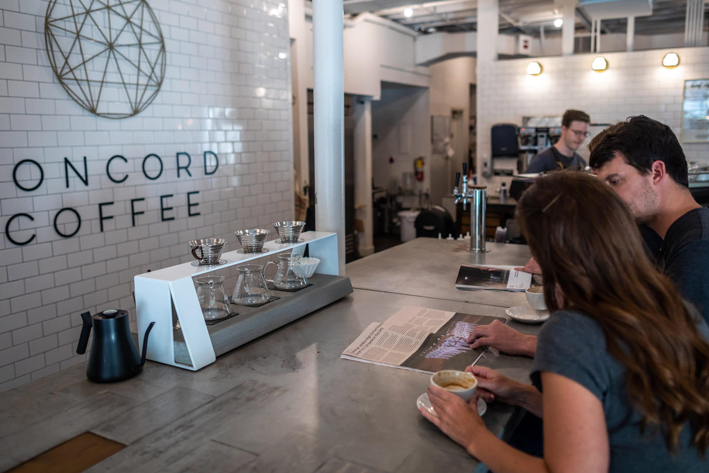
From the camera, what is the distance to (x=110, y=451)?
1413 mm

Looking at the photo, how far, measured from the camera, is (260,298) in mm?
2244

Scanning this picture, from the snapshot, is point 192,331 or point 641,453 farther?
point 192,331

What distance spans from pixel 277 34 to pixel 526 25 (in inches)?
259

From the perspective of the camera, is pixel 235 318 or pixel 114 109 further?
pixel 114 109

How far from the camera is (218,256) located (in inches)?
79.9

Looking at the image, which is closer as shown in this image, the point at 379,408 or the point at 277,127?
the point at 379,408

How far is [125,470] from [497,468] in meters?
0.87

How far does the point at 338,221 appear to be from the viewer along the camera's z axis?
10.8ft

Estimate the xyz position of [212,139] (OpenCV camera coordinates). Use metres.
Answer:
(-1.08, -0.74, 4.16)

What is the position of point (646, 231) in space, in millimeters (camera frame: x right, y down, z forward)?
(1228, -24, 2304)

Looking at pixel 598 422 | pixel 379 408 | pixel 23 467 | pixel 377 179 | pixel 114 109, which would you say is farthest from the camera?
pixel 377 179

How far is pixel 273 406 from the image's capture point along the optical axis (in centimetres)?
162

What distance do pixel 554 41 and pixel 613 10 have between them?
4908 millimetres

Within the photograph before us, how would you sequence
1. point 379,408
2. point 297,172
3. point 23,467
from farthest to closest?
point 297,172 > point 379,408 > point 23,467

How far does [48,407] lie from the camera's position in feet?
5.37

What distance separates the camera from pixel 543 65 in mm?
7595

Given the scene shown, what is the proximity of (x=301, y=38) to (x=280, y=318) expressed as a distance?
482cm

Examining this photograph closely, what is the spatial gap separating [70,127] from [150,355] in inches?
73.3

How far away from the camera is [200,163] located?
160 inches

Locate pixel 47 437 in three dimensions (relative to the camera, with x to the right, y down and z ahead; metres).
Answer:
(-0.80, 0.53, 1.47)

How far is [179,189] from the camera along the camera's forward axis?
3918 millimetres

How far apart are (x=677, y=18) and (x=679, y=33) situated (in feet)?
3.20
